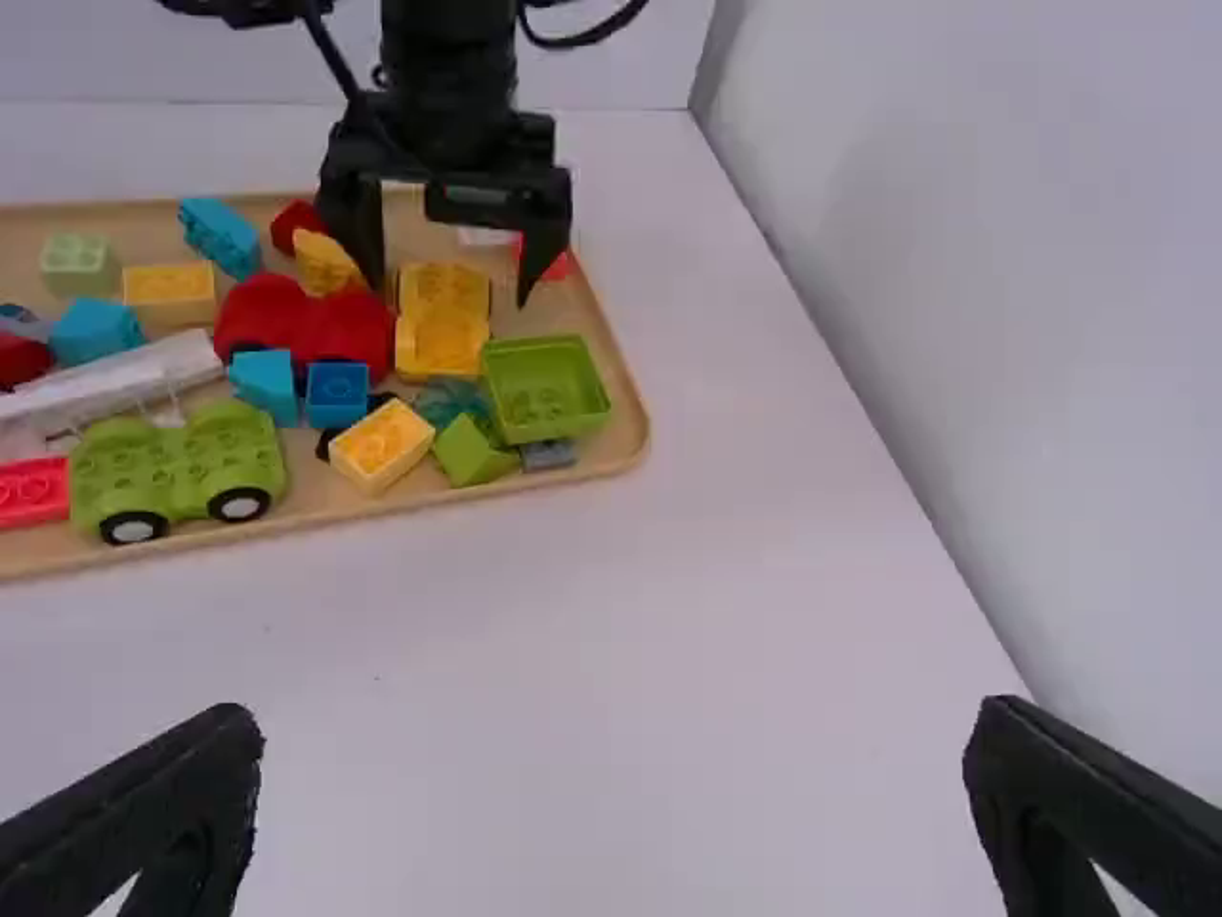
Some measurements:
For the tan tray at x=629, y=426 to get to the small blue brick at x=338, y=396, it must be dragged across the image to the left.
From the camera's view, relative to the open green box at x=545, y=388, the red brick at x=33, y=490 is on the left.
